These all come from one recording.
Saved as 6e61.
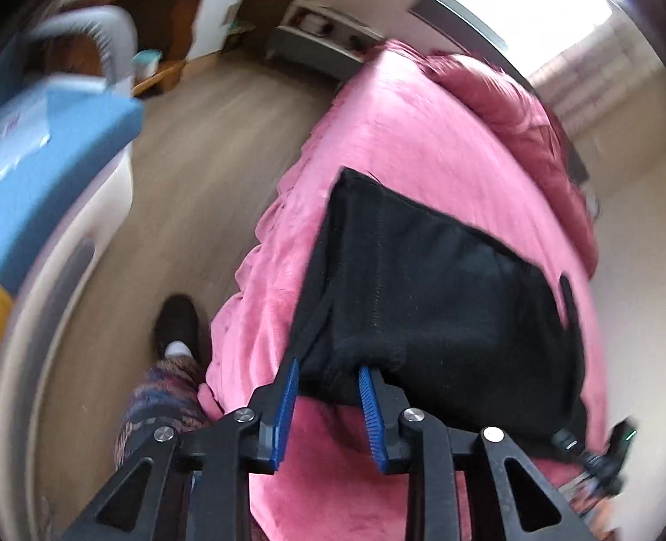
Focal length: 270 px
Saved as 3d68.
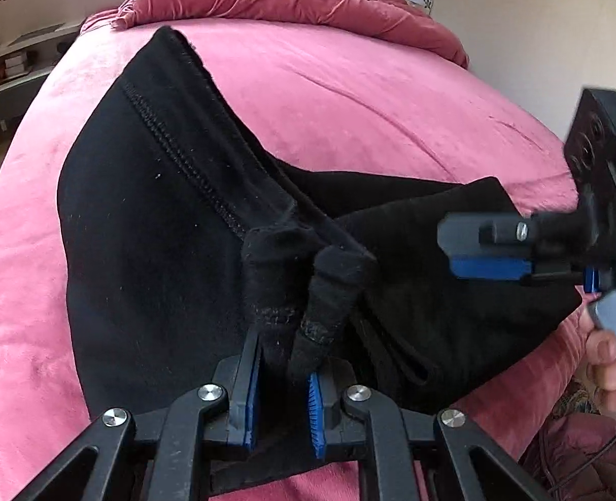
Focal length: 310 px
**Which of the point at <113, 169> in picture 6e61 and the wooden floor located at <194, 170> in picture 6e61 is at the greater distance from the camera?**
the wooden floor located at <194, 170> in picture 6e61

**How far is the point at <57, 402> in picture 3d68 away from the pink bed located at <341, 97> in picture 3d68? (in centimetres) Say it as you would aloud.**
fifty-one centimetres

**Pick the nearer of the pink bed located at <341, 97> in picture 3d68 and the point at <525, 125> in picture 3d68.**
the pink bed located at <341, 97> in picture 3d68

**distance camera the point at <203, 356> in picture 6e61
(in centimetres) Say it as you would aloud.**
fifty-two centimetres

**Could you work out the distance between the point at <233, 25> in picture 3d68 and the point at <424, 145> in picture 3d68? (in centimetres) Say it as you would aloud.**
seventy centimetres

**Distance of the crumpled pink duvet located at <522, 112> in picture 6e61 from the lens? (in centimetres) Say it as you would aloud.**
seventy-nine centimetres

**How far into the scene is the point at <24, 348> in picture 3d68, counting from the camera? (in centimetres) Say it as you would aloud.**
fourteen centimetres

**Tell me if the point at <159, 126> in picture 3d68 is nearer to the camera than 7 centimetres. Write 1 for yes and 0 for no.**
0

